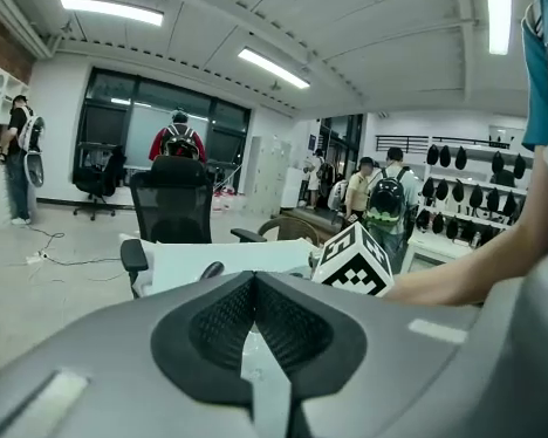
| point [145, 101] depth | 2.37m |
| point [268, 214] depth | 4.18m |
| range point [135, 184] to point [268, 214] | 3.48m |
| range point [145, 101] to point [101, 210] | 2.22m |
| camera proximity point [135, 184] vs point [348, 73] | point [135, 184] |
| estimated depth of point [101, 210] | 2.20m |
| point [231, 63]/point [217, 214] closer to camera | point [231, 63] |
